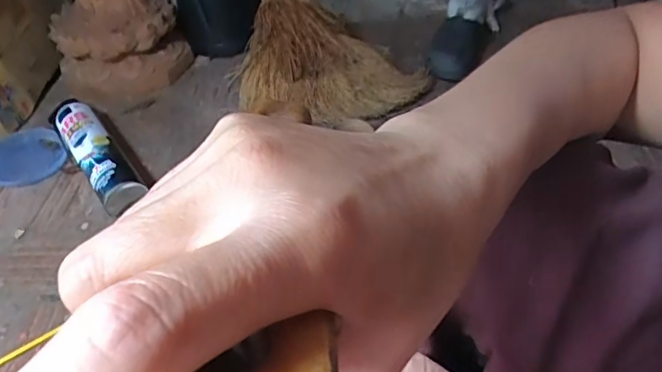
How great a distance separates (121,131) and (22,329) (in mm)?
366

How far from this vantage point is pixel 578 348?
0.766 ft

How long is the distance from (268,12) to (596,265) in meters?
0.783

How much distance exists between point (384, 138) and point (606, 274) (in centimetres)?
13.6

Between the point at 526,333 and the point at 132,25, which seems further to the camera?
the point at 132,25

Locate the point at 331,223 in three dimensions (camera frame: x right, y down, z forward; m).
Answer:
(0.000, 0.008, 0.101)

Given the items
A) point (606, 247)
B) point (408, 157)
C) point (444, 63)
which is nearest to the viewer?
point (408, 157)

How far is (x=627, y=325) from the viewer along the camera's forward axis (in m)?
0.224

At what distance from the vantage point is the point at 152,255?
108 millimetres

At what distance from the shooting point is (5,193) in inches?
29.97

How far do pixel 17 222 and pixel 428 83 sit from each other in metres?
0.664

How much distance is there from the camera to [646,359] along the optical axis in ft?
0.776

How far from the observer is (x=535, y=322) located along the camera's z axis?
23.2cm

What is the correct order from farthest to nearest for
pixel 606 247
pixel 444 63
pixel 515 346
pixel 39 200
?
pixel 444 63 → pixel 39 200 → pixel 515 346 → pixel 606 247

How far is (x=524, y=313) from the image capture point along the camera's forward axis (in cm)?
23.0

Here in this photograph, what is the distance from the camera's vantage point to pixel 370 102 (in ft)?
2.609

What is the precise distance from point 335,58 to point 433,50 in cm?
16.1

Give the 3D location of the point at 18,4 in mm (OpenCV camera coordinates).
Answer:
(-556, -324, 892)

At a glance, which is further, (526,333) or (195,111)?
(195,111)

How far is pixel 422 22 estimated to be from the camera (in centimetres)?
94.3

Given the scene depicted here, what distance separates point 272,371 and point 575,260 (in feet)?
0.563

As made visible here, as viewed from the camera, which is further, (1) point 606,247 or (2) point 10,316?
(2) point 10,316

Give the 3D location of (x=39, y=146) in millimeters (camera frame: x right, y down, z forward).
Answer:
(-481, -66, 828)
